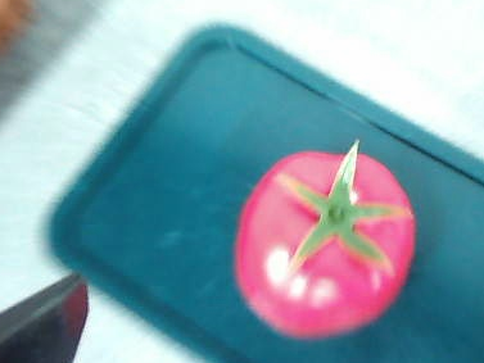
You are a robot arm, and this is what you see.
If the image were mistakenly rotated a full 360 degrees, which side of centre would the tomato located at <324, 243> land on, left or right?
Right
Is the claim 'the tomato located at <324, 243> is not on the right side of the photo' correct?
No
